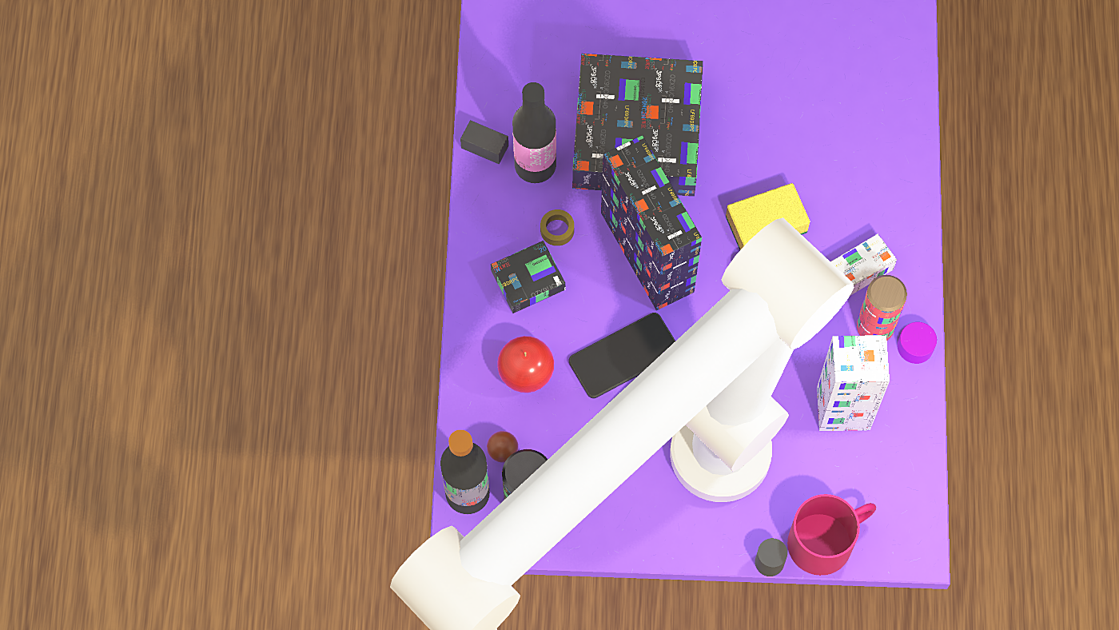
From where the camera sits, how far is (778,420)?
2.968m

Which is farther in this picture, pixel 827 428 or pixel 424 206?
pixel 424 206

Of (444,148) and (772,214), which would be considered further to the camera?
(444,148)

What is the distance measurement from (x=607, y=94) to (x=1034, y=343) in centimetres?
125.8

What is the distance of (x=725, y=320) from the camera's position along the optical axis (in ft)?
8.774

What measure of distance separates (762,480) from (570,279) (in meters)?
0.395

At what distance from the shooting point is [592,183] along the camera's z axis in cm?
329.4

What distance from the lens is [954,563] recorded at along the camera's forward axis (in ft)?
13.332

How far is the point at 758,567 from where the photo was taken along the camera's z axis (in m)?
3.106

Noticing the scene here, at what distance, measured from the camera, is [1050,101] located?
14.368 feet

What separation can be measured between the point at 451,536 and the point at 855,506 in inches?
26.60

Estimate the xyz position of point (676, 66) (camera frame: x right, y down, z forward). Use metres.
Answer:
(0.166, -0.353, 3.313)

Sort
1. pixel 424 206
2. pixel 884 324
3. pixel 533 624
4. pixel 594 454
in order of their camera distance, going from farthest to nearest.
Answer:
pixel 424 206
pixel 533 624
pixel 884 324
pixel 594 454

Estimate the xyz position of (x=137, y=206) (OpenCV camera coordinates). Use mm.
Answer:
(-779, -200, 4307)

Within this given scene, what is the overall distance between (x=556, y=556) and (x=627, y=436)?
1.605ft

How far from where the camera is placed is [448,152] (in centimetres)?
434.5

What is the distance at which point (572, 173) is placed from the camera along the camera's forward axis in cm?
326.8
